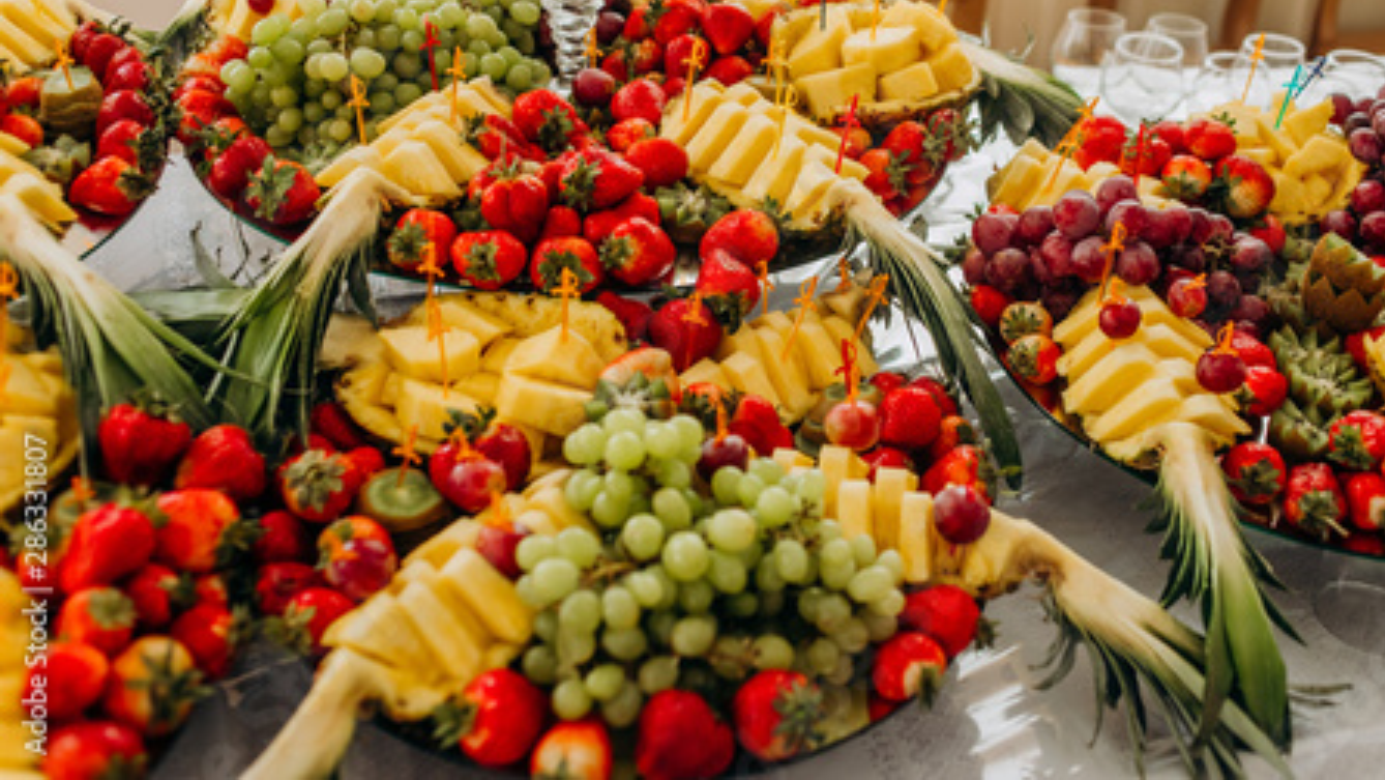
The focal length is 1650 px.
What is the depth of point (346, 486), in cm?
80.3
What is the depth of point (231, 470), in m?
0.787
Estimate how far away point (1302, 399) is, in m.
0.923
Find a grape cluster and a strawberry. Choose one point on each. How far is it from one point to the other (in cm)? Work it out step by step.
Grape cluster: at (694, 573), depth: about 72.6 cm
Strawberry: at (107, 548), depth: about 71.0 cm
Difference across the image: about 25.2 cm
Depth difference = 72.6 - 71.0 = 1.6 cm
Distance = sqrt(difference across the image^2 + depth difference^2) = sqrt(25.2^2 + 1.6^2) = 25.3 cm
